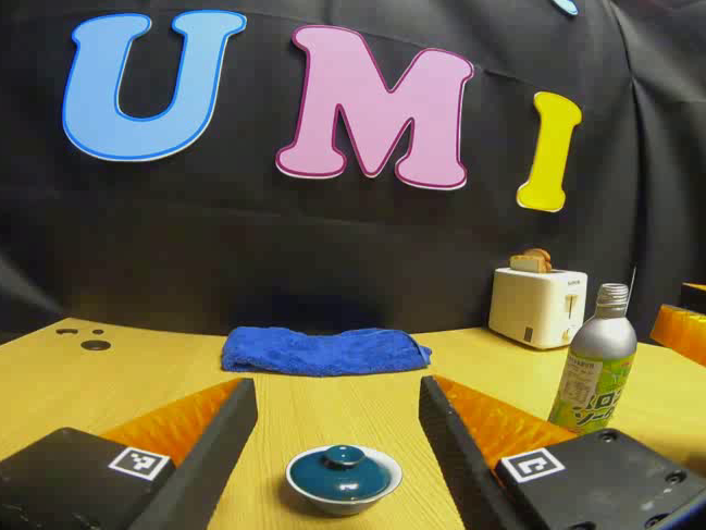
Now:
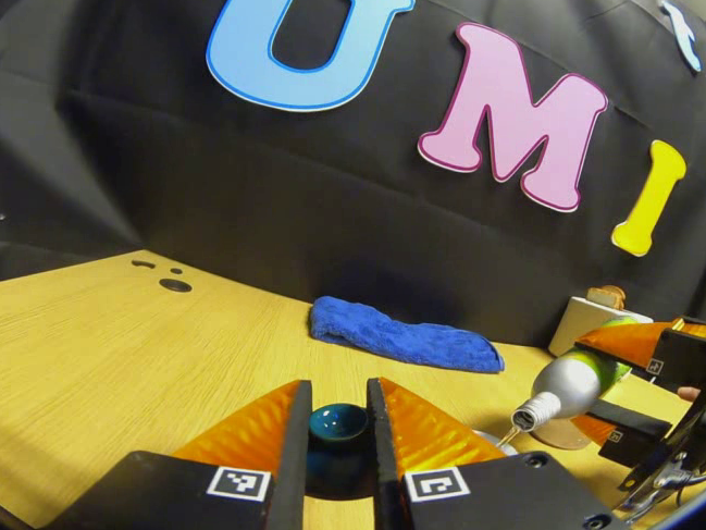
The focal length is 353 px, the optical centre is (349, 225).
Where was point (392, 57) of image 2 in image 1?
[234, 80]
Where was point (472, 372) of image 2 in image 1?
[395, 372]
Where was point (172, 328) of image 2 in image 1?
[92, 388]
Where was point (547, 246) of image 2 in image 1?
[448, 227]
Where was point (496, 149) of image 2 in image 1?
[359, 145]
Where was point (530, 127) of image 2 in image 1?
[391, 115]
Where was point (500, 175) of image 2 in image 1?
[371, 170]
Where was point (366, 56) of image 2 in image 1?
[206, 87]
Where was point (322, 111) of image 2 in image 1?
[175, 153]
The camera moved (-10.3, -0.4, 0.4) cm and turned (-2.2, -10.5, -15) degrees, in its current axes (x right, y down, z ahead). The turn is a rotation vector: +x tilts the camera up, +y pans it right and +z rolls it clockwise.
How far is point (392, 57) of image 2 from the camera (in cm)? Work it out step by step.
Match in image 1: (234, 80)
Lens distortion: too large to triangulate
Estimated depth ≈ 59.4 cm
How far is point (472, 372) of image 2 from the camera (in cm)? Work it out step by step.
Match in image 1: (395, 372)
Lens distortion: too large to triangulate
Estimated depth ≈ 51.3 cm
